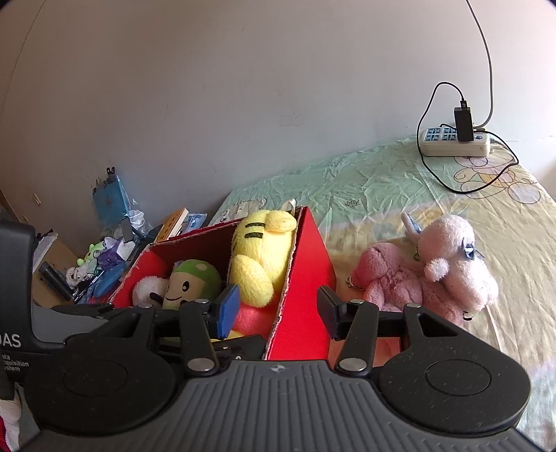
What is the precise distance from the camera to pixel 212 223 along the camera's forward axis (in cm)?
67.5

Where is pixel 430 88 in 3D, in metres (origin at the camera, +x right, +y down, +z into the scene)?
(0.372, -0.340, 0.496)

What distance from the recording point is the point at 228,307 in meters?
0.115

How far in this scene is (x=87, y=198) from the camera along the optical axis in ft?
3.300

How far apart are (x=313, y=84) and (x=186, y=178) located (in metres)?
0.506

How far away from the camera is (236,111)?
0.651 meters

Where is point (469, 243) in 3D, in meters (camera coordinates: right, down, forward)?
(0.211, 0.020, 0.230)

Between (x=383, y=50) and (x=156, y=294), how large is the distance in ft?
2.199

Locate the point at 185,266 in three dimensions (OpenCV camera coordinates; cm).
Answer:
(-12.3, 5.3, 32.2)

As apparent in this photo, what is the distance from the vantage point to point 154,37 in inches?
20.84

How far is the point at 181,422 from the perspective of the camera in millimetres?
35

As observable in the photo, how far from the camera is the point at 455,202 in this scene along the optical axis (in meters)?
0.357

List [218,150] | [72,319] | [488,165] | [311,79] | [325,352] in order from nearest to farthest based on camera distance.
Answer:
[72,319] → [325,352] → [488,165] → [311,79] → [218,150]

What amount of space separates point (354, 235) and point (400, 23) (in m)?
0.509

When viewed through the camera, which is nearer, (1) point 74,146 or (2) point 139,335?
(2) point 139,335

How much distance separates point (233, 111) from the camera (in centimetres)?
65.2

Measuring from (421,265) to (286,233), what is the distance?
6.54 inches

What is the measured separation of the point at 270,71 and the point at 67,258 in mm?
1256

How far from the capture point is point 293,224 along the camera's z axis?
0.794 feet

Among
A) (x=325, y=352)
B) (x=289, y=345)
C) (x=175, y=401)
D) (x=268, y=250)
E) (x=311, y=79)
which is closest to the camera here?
(x=175, y=401)

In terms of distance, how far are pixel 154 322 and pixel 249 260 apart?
128 mm

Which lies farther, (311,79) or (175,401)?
(311,79)

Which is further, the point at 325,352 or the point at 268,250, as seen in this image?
the point at 325,352
